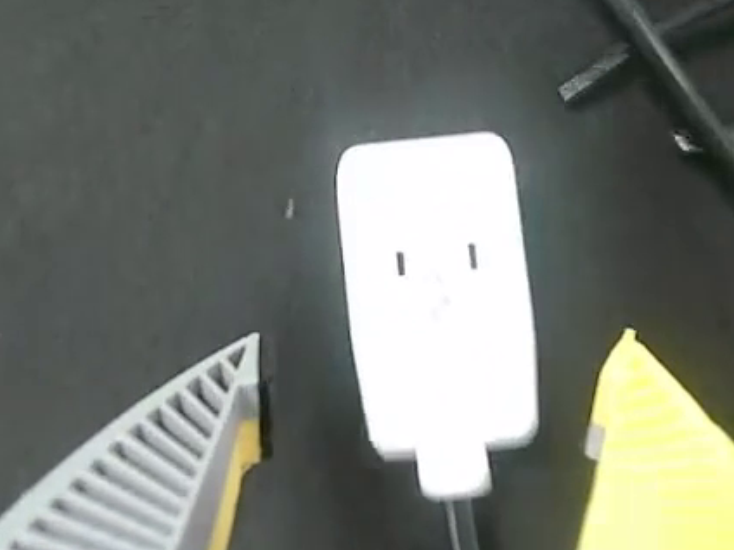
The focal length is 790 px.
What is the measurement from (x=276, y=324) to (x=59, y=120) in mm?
55

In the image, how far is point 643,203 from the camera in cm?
14.7

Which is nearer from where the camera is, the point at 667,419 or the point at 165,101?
the point at 667,419

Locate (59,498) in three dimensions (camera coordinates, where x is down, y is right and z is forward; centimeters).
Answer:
(2.6, -3.6, 9.0)

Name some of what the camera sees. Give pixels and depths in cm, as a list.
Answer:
- white outlet socket [437,289]: 12.3 cm

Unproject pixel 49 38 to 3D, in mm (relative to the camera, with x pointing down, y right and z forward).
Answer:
(-44, -59, 141)

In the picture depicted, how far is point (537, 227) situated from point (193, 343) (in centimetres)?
6.5

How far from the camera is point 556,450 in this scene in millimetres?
142

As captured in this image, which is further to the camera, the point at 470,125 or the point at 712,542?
the point at 470,125

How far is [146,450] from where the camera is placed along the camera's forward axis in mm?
99

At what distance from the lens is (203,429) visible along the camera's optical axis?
0.356ft

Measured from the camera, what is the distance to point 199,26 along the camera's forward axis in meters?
0.143

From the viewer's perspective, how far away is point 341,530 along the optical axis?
138 millimetres

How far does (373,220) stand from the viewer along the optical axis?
0.124m

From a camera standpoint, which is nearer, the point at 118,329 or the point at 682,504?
the point at 682,504

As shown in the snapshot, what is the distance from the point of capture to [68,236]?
5.46 inches

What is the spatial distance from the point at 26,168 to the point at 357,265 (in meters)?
0.065
